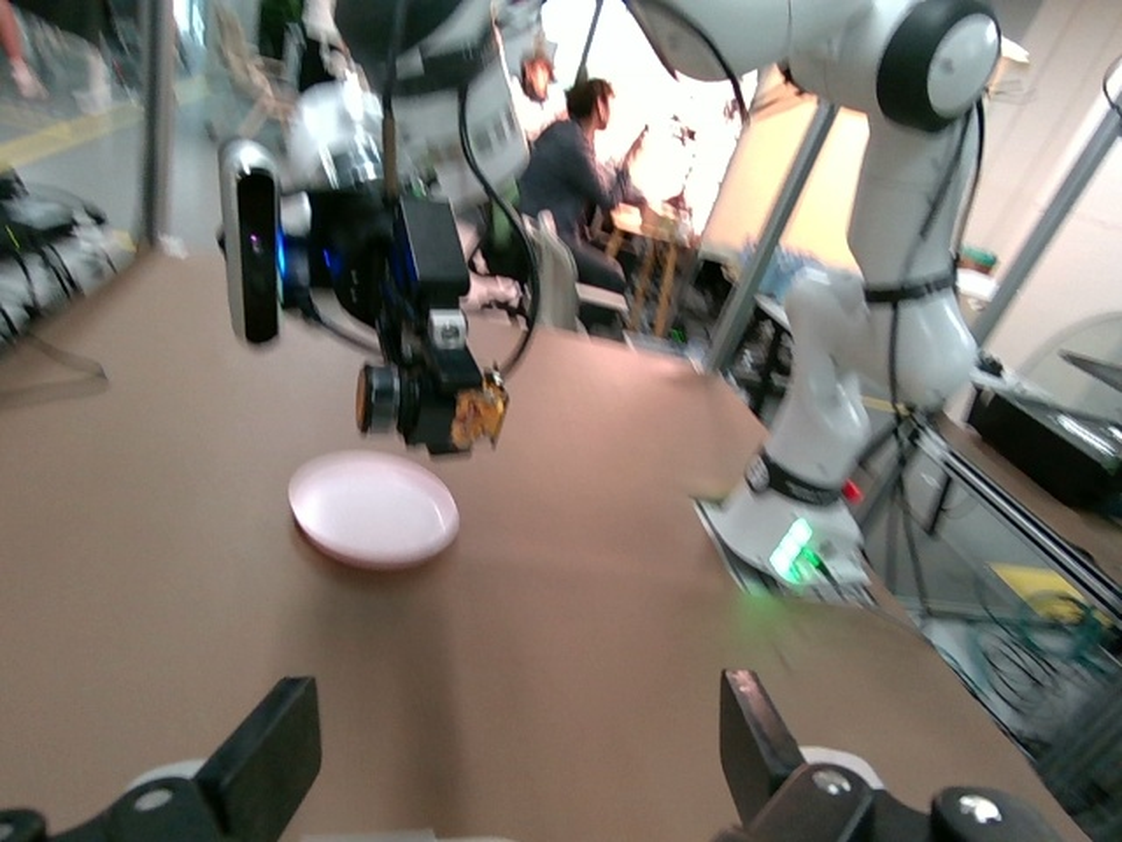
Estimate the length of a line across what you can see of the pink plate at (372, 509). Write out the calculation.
Actual size ≈ 18.9 cm
Opposite edges: (290, 504), (458, 516)
Apparent size = √((458 − 290)² + (516 − 504)²) = 168 px
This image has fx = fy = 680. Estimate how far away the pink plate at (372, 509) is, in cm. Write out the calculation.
Depth = focal length × actual size / apparent size = 680 × 18.9 / 168 = 76.5 cm
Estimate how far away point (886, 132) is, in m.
0.661
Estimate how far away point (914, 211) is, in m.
0.687
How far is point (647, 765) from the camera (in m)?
0.613
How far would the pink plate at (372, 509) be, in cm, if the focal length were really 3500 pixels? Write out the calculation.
Depth = focal length × actual size / apparent size = 3500 × 18.9 / 168 = 393.8 cm
